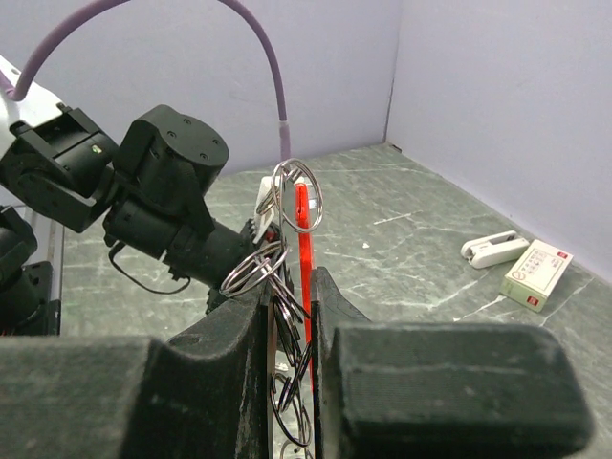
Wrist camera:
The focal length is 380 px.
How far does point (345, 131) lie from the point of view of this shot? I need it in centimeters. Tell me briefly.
The camera sees point (345, 131) at a depth of 90 cm.
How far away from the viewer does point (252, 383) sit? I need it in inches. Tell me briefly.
The estimated depth of point (252, 383) from the camera is 3 in.
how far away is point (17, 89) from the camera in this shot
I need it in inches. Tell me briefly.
Point (17, 89) appears at a camera distance of 11 in.
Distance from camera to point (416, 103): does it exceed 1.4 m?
No.
